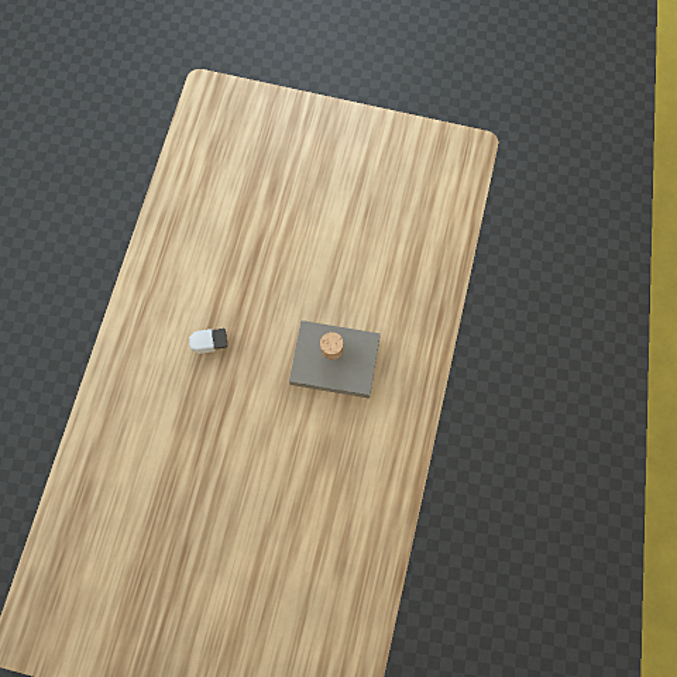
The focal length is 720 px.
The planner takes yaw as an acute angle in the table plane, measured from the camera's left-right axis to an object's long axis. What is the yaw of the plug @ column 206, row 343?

8 degrees

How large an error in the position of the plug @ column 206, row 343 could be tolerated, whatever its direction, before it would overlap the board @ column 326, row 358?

6.6 cm

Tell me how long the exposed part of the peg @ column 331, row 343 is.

2.2 cm

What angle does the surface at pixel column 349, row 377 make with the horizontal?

0 degrees

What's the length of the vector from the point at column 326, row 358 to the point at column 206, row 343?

11.6 cm

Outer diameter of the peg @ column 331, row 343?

2.1 cm

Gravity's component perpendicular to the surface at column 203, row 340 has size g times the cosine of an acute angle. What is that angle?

1 degree

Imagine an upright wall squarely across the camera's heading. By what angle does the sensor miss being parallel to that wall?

75 degrees

